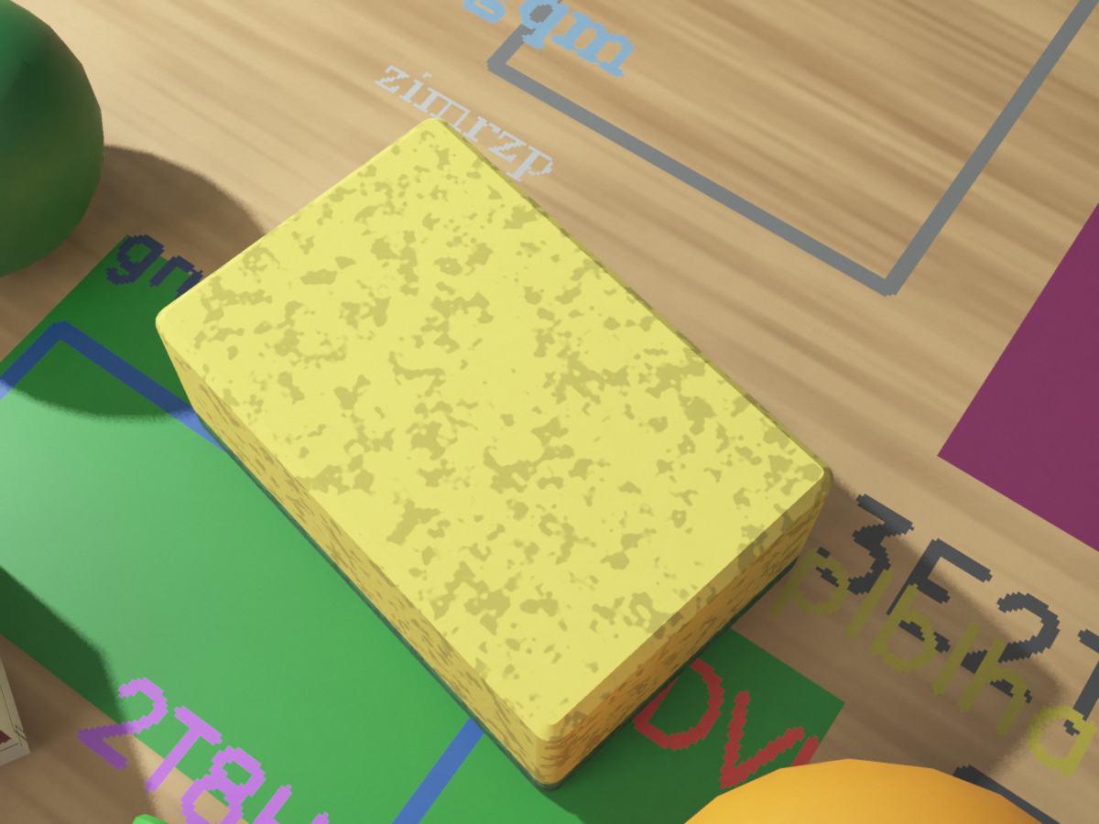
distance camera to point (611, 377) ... 246 mm
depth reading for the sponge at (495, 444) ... 240 mm
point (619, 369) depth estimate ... 247 mm
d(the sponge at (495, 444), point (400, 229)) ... 45 mm
